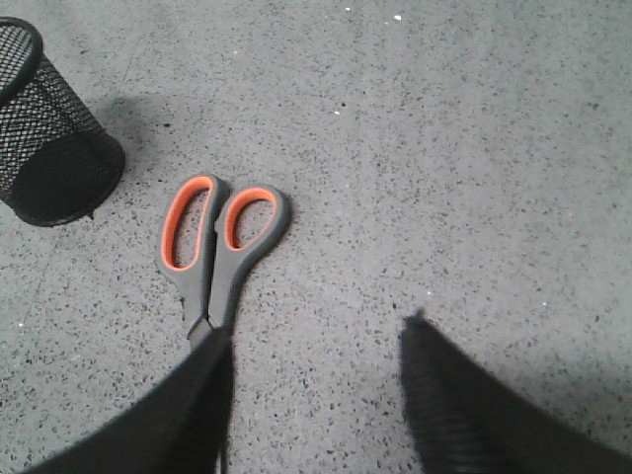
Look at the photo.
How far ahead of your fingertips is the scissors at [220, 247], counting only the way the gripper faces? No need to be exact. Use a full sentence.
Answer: To be level with the scissors at [220, 247], the gripper must still advance 0.16m.
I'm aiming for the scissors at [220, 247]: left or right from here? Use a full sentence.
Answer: In this image, the scissors at [220, 247] sits on the gripper's left.
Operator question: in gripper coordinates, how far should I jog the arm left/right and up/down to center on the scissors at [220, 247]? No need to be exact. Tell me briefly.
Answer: Shift 0.05m left and 0.04m down.
